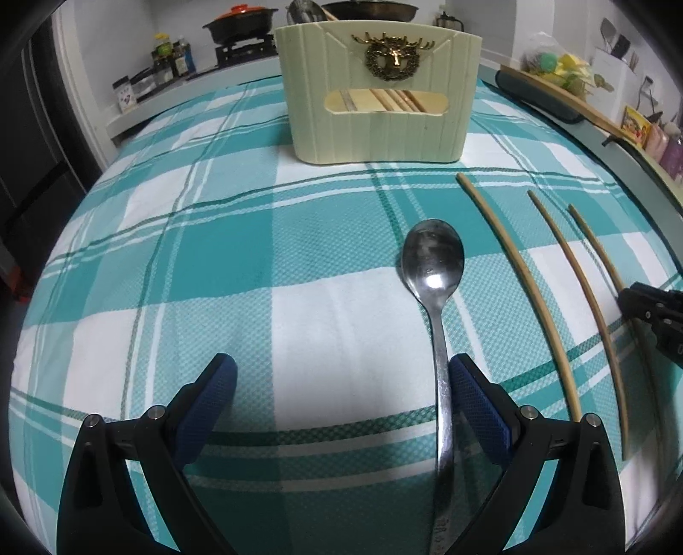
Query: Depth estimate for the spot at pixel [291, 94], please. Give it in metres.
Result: The depth is 0.162 metres.
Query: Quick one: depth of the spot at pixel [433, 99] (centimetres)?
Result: That's 16.1 centimetres.
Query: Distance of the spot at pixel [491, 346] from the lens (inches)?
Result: That's 4.5 inches.
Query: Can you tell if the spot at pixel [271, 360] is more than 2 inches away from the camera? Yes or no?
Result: Yes
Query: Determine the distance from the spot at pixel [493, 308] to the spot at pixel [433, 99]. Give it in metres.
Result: About 0.163 metres.
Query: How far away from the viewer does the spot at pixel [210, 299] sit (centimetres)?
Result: It's roughly 13.8 centimetres from the lens.
